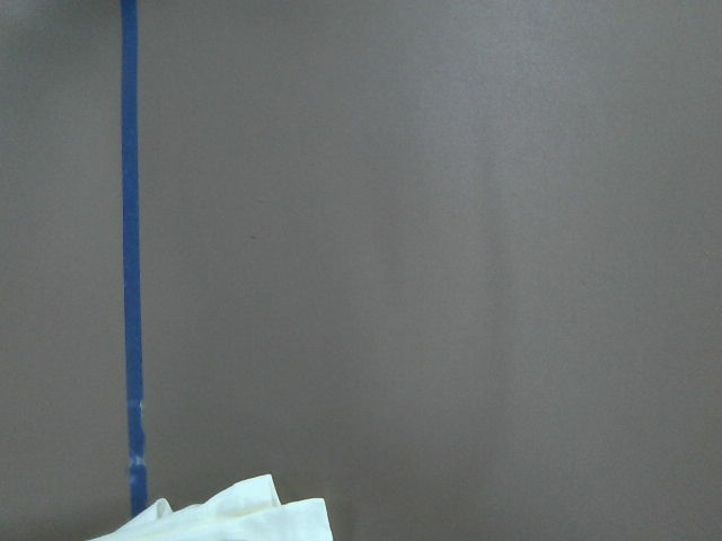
i need the depth for the point at (x=251, y=134) 12.2 in
i need the depth for the point at (x=140, y=437) 11.9 in
i need the depth for the point at (x=150, y=353) 12.0 in
i need the depth for the point at (x=466, y=238) 11.6 in
